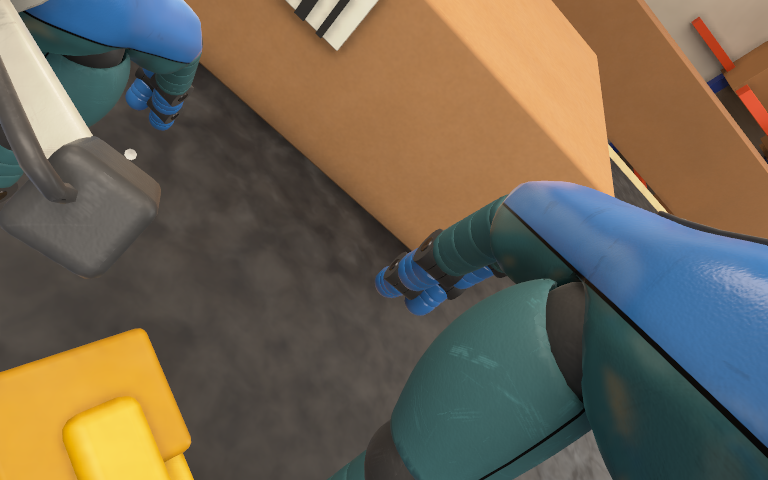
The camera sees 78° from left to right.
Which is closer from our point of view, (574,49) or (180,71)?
(180,71)

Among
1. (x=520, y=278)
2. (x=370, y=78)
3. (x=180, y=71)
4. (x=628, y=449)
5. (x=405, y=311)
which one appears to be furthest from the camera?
(x=405, y=311)

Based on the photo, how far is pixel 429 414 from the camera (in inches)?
3.50

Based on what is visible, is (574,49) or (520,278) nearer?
(520,278)

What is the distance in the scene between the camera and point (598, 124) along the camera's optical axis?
2.283 feet

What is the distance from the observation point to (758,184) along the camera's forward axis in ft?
5.784

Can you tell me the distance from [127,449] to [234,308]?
241mm

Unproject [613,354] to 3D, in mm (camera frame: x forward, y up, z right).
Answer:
(67, -16, 32)

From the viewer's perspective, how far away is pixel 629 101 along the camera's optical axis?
1.708 metres

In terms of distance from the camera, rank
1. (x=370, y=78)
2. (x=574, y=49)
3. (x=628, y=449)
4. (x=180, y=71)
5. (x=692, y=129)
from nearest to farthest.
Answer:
1. (x=628, y=449)
2. (x=180, y=71)
3. (x=370, y=78)
4. (x=574, y=49)
5. (x=692, y=129)

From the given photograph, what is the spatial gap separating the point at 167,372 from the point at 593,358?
0.424 meters

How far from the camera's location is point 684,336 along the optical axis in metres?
0.060

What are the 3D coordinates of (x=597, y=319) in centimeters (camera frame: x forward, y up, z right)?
(7.2, -1.2, 3.2)

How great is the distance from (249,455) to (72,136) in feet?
1.339

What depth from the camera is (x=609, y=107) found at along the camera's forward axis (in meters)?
1.741

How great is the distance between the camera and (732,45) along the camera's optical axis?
3.055 metres

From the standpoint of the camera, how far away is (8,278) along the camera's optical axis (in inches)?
14.77

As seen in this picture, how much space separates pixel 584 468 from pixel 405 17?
704 millimetres

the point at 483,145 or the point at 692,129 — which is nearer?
the point at 483,145

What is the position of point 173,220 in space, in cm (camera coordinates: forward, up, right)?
(49.0, 2.0, -21.6)

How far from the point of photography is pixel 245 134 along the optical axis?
611 mm

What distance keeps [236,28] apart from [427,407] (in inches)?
23.07

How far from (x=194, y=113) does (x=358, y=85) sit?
0.656 feet
